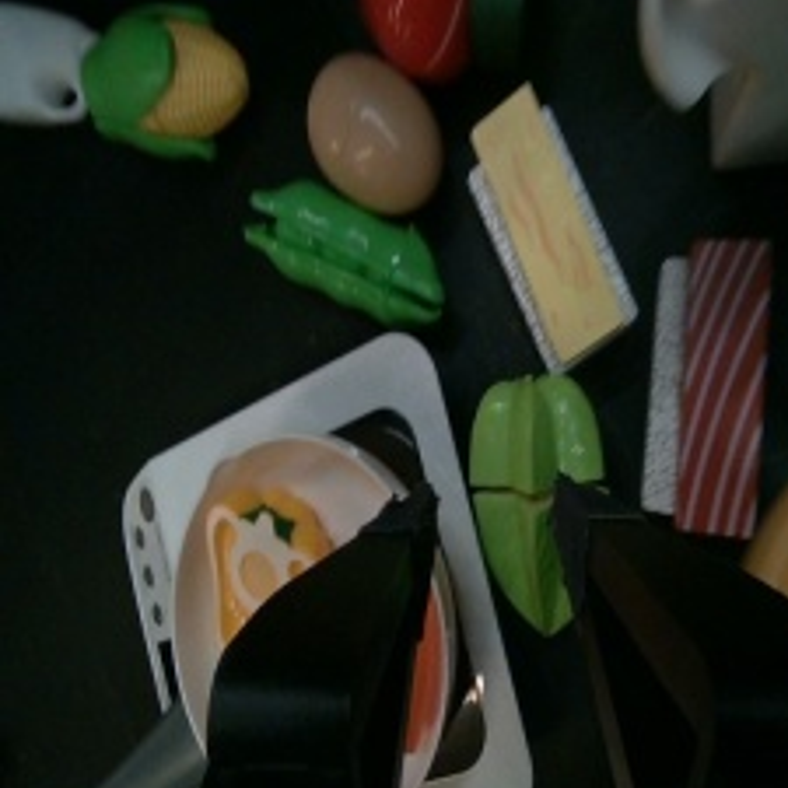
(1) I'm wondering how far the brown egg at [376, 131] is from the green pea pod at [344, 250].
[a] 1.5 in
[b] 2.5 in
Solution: [a]
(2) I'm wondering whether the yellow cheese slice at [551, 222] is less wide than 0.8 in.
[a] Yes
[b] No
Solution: [b]
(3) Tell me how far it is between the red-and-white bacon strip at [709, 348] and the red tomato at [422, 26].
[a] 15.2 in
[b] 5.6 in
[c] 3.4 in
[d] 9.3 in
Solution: [b]
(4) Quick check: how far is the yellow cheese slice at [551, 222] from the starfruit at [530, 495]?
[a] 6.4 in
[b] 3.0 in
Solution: [b]
